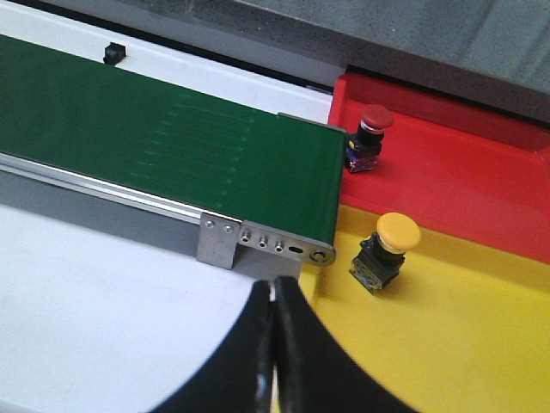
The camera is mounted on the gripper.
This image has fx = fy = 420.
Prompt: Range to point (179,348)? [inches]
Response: 13.2 in

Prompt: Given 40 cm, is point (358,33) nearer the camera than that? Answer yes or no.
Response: No

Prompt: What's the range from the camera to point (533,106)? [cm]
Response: 54.6 cm

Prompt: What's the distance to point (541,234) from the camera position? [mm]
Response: 493 mm

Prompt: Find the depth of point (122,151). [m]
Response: 0.367 m

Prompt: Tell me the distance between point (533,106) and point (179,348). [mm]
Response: 515 mm

